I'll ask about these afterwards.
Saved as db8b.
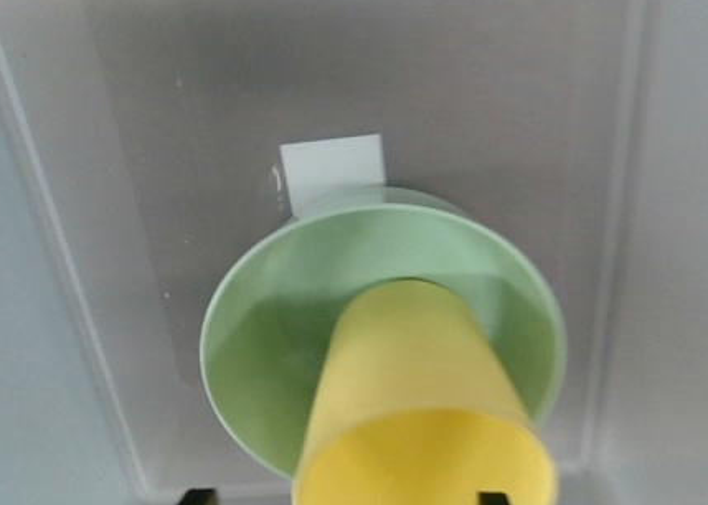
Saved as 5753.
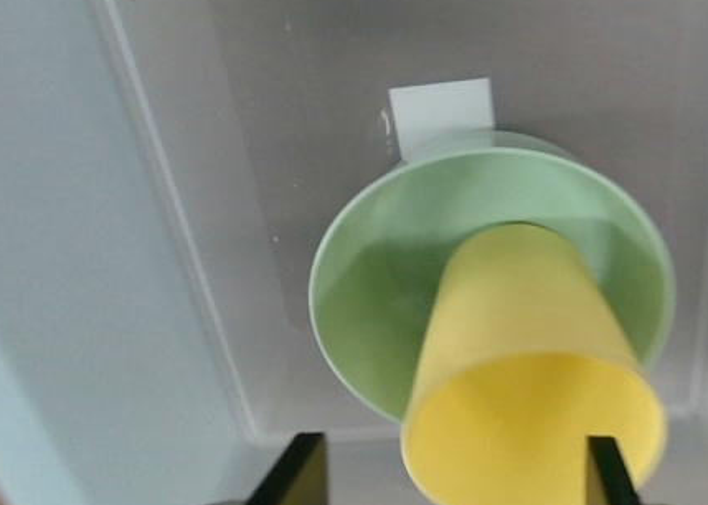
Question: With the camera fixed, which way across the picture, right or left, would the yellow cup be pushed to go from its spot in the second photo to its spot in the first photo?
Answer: left

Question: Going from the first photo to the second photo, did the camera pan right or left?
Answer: left

